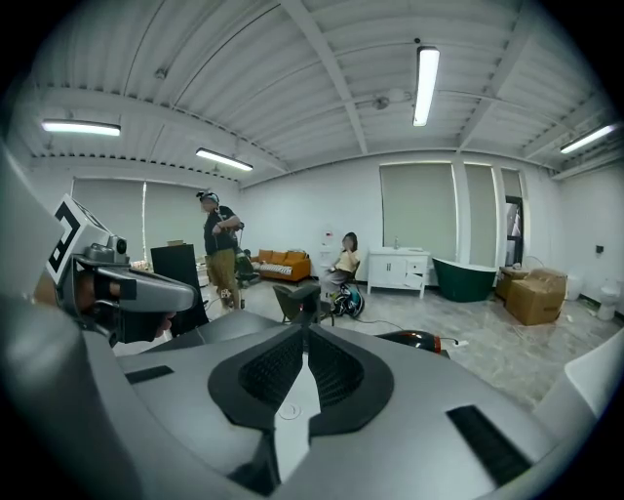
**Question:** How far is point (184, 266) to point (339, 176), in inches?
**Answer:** Looks like 124.9 in.

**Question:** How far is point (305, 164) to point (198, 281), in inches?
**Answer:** Looks like 123.0 in.

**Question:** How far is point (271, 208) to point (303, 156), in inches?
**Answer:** Looks like 61.9 in.

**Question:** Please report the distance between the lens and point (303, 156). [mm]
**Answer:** Looks like 2990 mm.

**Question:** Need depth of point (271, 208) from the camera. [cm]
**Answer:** Somewhere near 383.4 cm.

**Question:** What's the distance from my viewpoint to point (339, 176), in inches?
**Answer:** Close to 119.0 in.

